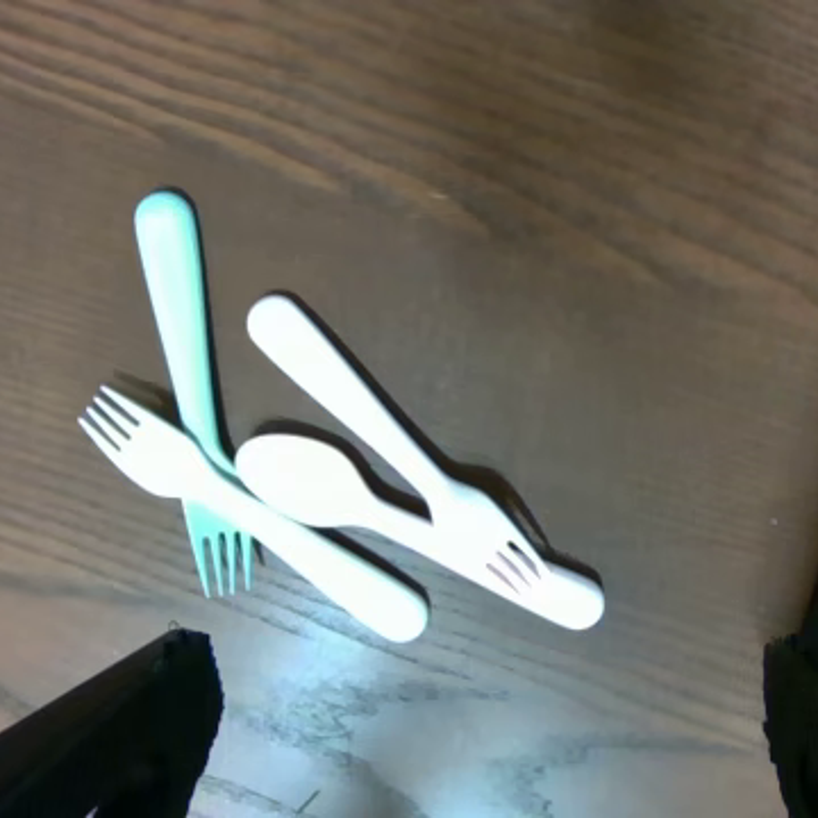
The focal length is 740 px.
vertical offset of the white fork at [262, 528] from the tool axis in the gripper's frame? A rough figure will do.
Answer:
For the arm to point straight at the white fork at [262, 528], its up/down shift in gripper coordinates is 0.10 meters down.
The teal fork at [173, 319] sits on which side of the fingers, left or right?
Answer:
To line up with the teal fork at [173, 319], the gripper must shift left.
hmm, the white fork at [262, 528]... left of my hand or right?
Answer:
In the photo, the white fork at [262, 528] is found to the left of the gripper.
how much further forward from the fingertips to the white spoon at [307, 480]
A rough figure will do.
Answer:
To be level with the white spoon at [307, 480], the gripper must still advance 0.18 meters.
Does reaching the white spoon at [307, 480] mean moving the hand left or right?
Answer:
To line up with the white spoon at [307, 480], the gripper must shift left.
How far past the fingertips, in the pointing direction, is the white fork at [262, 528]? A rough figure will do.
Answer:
In the pointing direction, the distance still to close between the jaws and the white fork at [262, 528] is 0.17 meters.
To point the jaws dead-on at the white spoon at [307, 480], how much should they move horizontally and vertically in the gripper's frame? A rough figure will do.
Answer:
In gripper coordinates, pointing the fingers straight at the white spoon at [307, 480] calls for a shift of 0.07 meters left and 0.08 meters down.
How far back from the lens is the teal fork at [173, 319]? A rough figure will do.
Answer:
The camera sees the teal fork at [173, 319] at a depth of 0.29 meters.
